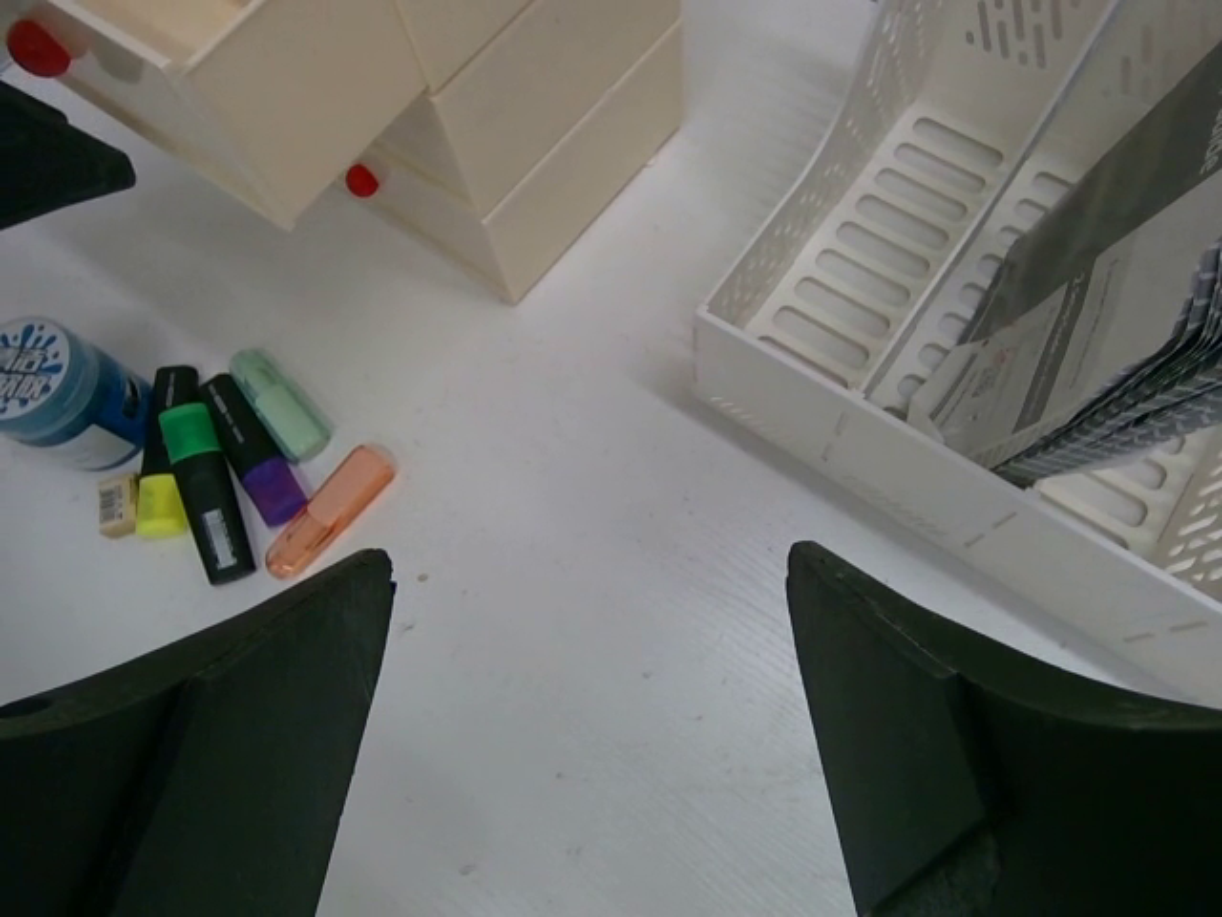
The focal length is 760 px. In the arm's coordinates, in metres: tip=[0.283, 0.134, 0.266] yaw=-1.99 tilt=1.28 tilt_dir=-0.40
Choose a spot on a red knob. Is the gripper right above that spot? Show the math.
Red knob: pixel (35, 48)
Spot straight below the gripper: (642, 698)
Offset right in the picture ≈ -0.209 m
Offset up in the picture ≈ 0.210 m
Picture right, in the arm's axes = (cos(yaw), sin(yaw)) = (cos(-1.99), sin(-1.99)) = (-0.407, -0.913)
Picture up, in the arm's axes = (-sin(yaw), cos(yaw)) = (0.913, -0.407)
Move = offset right × picture right + offset up × picture up = -0.209 × (-0.407, -0.913) + 0.210 × (0.913, -0.407) = (0.277, 0.105) m
New position = tip + move = (0.283, 0.134) + (0.277, 0.105) = (0.560, 0.239) m
Length of the move = √(0.277² + 0.105²) = 0.296 m
Lined up (within 0.02 m)? 0.296 ≥ 0.02, so no
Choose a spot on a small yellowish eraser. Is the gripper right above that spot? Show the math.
Small yellowish eraser: pixel (117, 491)
Spot straight below the gripper: (642, 698)
Offset right in the picture ≈ -0.293 m
Offset up in the picture ≈ 0.115 m
Picture right, in the arm's axes = (cos(yaw), sin(yaw)) = (cos(-1.99), sin(-1.99)) = (-0.407, -0.913)
Picture up, in the arm's axes = (-sin(yaw), cos(yaw)) = (0.913, -0.407)
Move = offset right × picture right + offset up × picture up = -0.293 × (-0.407, -0.913) + 0.115 × (0.913, -0.407) = (0.224, 0.221) m
New position = tip + move = (0.283, 0.134) + (0.224, 0.221) = (0.507, 0.355) m
Length of the move = √(0.224² + 0.221²) = 0.315 m
Lined up (within 0.02 m)? 0.315 ≥ 0.02, so no
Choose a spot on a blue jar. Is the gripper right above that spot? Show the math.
Blue jar: pixel (73, 405)
Spot straight below the gripper: (642, 698)
Offset right in the picture ≈ -0.293 m
Offset up in the picture ≈ 0.146 m
Picture right, in the arm's axes = (cos(yaw), sin(yaw)) = (cos(-1.99), sin(-1.99)) = (-0.407, -0.913)
Picture up, in the arm's axes = (-sin(yaw), cos(yaw)) = (0.913, -0.407)
Move = offset right × picture right + offset up × picture up = -0.293 × (-0.407, -0.913) + 0.146 × (0.913, -0.407) = (0.253, 0.208) m
New position = tip + move = (0.283, 0.134) + (0.253, 0.208) = (0.536, 0.342) m
Length of the move = √(0.253² + 0.208²) = 0.328 m
Lined up (within 0.02 m)? 0.328 ≥ 0.02, so no
